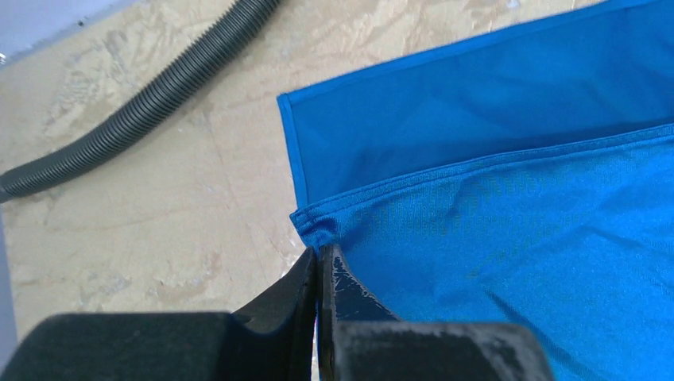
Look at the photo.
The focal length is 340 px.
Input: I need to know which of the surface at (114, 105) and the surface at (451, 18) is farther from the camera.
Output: the surface at (114, 105)
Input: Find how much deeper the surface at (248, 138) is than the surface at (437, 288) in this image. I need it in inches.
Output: about 1.7 inches
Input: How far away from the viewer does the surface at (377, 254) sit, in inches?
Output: about 8.0 inches
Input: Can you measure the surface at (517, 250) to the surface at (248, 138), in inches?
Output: about 7.6 inches
